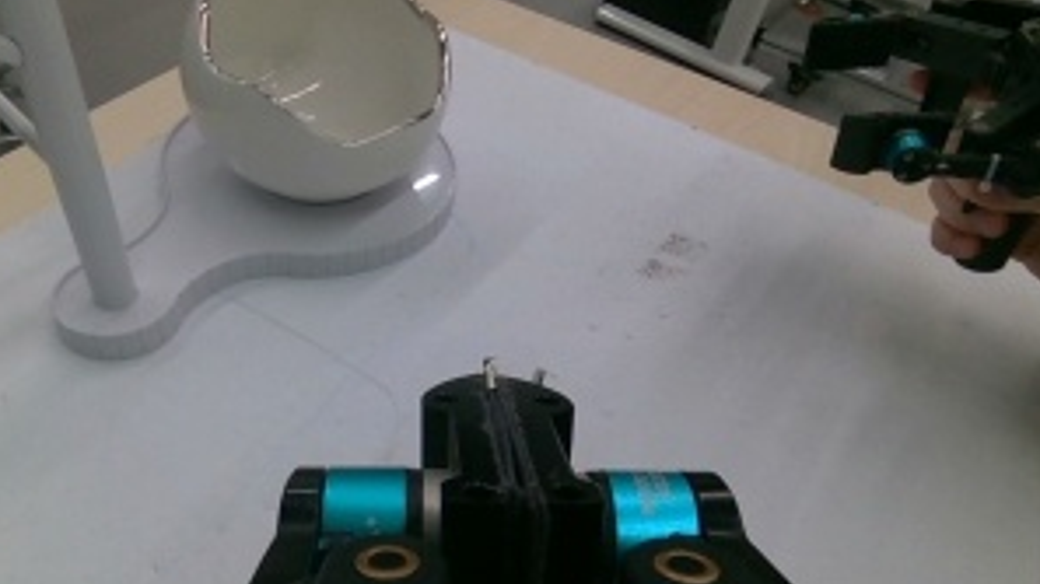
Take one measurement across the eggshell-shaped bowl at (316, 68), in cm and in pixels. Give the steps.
Physical size ≈ 12.7 cm
Edges: (187, 94), (446, 94)
Size in the image = 446 - 187 = 259 px
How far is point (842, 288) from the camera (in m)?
0.43
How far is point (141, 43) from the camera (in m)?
1.76
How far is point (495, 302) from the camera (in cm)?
39.7
